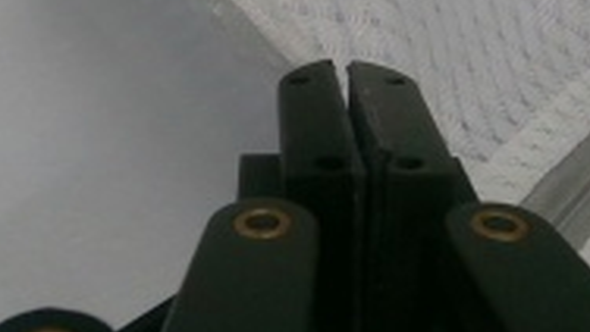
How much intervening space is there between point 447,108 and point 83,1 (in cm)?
9.2

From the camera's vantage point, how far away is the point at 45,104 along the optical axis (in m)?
0.15

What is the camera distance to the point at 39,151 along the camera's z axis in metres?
0.15

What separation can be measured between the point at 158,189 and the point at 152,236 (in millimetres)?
11

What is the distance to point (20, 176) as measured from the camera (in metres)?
0.15

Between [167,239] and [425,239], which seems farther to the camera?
[167,239]

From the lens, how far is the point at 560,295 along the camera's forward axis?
6.4 centimetres

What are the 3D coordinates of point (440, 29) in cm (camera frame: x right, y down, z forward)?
(3.1, -2.9, 14.4)

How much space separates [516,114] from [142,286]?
0.08 m

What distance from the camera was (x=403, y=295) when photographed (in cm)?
8.2

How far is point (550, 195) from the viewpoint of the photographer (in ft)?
0.41

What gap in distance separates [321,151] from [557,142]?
0.07 metres

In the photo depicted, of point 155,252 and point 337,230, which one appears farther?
point 155,252

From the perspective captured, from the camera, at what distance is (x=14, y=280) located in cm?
13.6

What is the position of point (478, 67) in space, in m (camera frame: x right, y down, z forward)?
(0.039, -0.021, 0.142)

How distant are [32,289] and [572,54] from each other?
124 millimetres

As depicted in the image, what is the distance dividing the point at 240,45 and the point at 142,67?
0.03 meters

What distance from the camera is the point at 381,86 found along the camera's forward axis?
0.10 metres

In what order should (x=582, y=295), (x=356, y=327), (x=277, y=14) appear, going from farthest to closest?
(x=277, y=14) → (x=356, y=327) → (x=582, y=295)

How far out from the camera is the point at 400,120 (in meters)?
0.09

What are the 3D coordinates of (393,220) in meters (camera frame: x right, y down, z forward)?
(0.012, 0.006, 0.080)

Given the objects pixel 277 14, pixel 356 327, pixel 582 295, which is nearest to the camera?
pixel 582 295

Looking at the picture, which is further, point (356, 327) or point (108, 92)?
point (108, 92)
